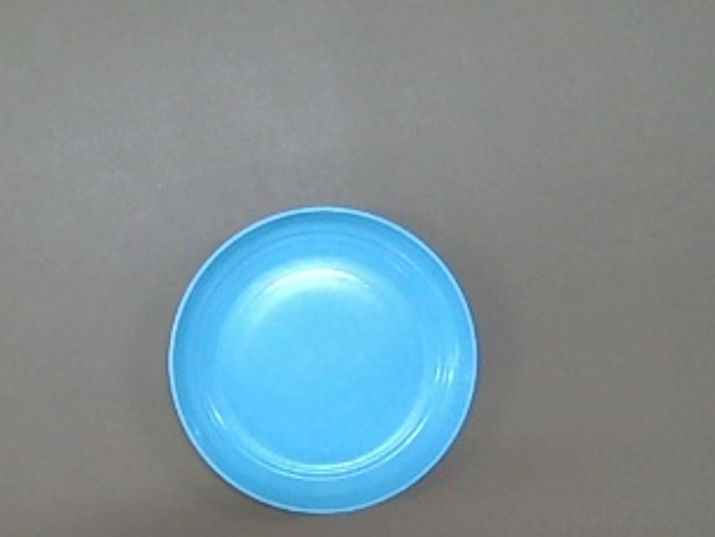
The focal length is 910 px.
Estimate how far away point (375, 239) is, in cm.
58.0
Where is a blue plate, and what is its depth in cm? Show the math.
Location: (323, 363)
Edges: (167, 360), (477, 360)
Apparent size = 477 − 167 = 310 px
Physical size ≈ 20.0 cm
Depth = focal length × physical size ÷ apparent size = 910 × 20.0 ÷ 310 = 58.7 cm
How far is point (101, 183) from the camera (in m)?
0.591
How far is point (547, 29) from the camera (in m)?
0.580
